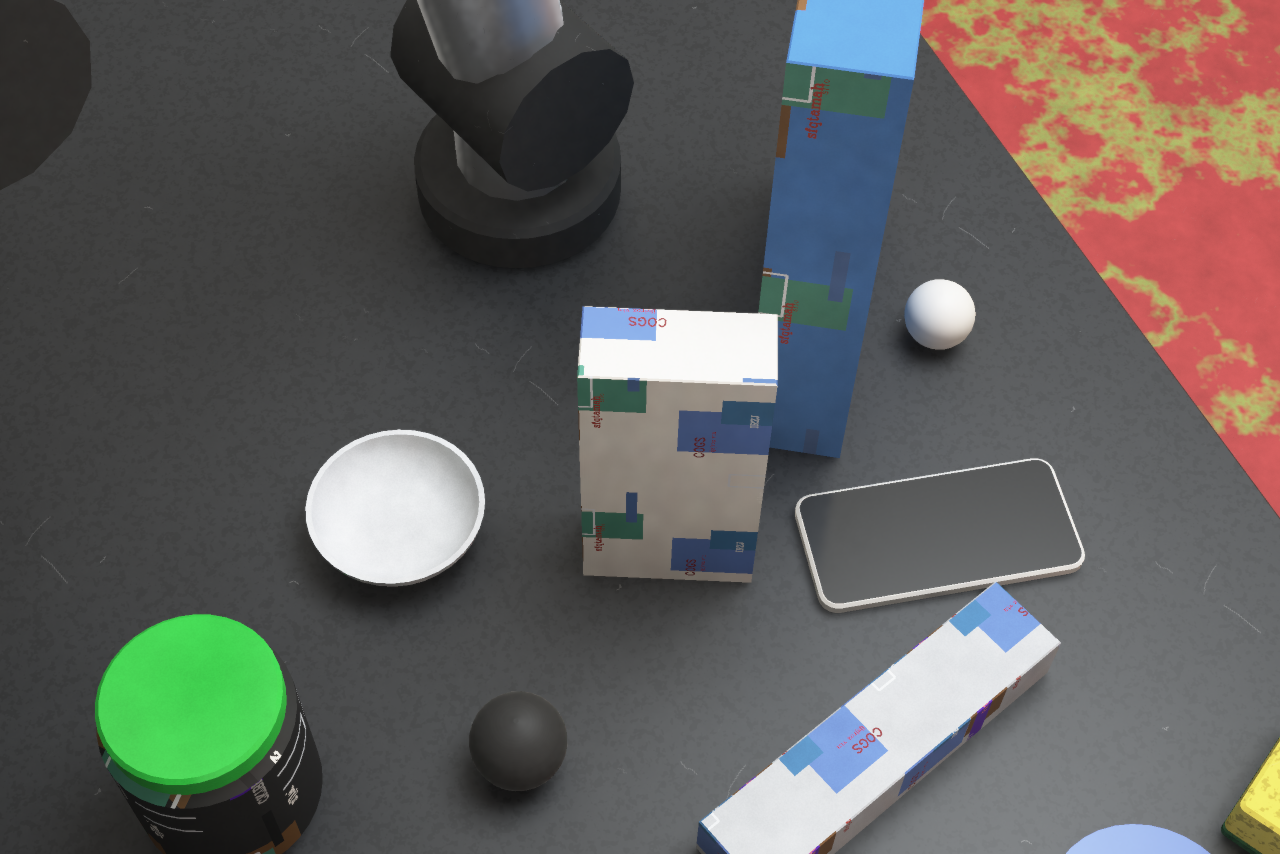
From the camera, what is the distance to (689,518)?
2.930ft

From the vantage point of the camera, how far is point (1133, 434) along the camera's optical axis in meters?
1.00

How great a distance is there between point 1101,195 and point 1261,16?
406 millimetres

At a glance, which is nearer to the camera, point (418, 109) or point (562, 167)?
point (562, 167)

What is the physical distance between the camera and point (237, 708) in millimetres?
785

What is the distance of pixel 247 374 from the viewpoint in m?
1.02

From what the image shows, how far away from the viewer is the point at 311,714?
0.90m

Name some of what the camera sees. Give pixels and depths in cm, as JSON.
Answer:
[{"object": "bowl", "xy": [395, 507], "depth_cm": 96.5}, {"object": "ball", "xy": [939, 314], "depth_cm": 100.1}]

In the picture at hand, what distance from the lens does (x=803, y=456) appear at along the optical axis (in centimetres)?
99.1

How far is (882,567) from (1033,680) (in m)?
0.10

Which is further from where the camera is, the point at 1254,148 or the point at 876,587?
the point at 1254,148

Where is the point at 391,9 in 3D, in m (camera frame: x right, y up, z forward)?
(-0.163, 0.274, 1.177)

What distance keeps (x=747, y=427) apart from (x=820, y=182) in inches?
4.55

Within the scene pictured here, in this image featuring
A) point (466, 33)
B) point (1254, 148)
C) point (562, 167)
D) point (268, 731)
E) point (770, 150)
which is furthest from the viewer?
point (1254, 148)

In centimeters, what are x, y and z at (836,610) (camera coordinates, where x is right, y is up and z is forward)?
(10.2, -9.5, 93.4)

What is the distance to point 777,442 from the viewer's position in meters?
0.99

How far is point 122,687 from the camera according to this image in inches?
31.09

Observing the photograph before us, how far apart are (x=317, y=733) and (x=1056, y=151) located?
5.246 ft
